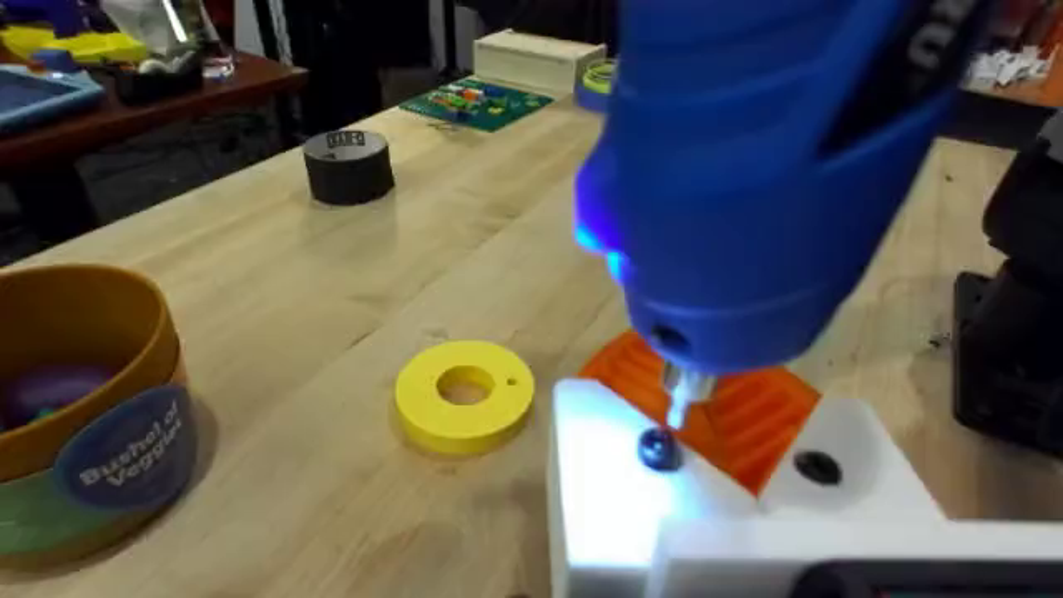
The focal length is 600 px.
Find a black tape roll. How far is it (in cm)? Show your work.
Location: (346, 166)
Edge pixels: (307, 175), (388, 159)
Span in the image = √((388 - 307)² + (175 - 159)²) = 83 px
True span ≈ 8.2 cm
Distance = focal length · true span / span in the image = 600 · 8.2 / 83 = 59.3 cm
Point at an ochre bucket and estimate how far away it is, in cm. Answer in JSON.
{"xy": [83, 417], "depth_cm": 25.5}
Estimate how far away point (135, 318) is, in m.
0.345
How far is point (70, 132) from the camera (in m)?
1.030
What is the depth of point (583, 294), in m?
0.499
